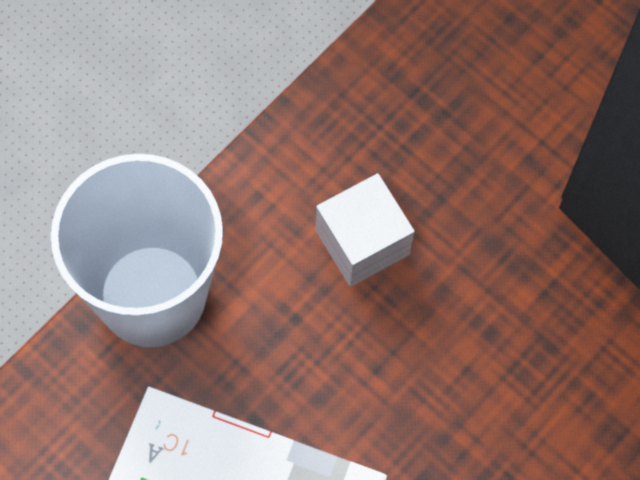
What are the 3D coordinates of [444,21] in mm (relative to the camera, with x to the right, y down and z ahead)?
(70, -123, 964)

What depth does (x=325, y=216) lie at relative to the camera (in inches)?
34.79

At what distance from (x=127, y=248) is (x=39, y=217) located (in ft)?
3.26

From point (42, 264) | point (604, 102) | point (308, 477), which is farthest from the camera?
point (42, 264)

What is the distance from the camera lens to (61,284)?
1851 millimetres

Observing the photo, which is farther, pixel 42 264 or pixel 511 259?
pixel 42 264

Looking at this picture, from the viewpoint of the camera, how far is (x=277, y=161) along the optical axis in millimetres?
933

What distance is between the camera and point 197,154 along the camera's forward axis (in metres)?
1.91

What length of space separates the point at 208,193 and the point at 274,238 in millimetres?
103

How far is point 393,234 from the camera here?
88.1 centimetres

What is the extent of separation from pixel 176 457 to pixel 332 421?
8.6cm

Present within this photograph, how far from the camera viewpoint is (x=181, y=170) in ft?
2.71

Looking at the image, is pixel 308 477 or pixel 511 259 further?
pixel 511 259

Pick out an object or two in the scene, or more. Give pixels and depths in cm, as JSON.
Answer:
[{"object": "cup", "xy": [139, 246], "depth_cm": 90.7}]

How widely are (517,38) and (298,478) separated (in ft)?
0.93

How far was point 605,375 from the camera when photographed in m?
0.90

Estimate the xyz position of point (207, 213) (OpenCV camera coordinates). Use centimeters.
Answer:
(-5.5, -1.3, 83.2)

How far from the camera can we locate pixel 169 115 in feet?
6.30
